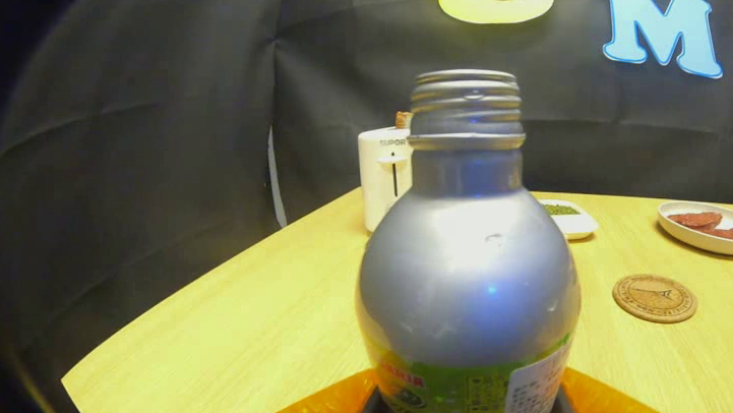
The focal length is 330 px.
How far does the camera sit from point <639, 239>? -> 33.4 centimeters
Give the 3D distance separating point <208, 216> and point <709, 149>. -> 120.8 centimeters
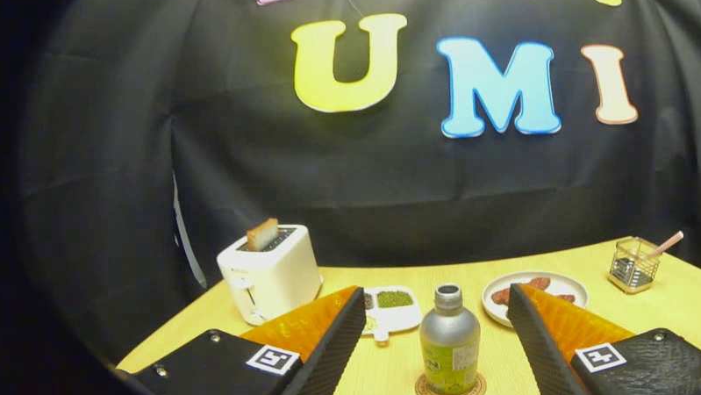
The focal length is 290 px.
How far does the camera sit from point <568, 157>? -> 61.2 centimeters
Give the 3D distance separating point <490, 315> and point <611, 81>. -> 85.5 centimeters
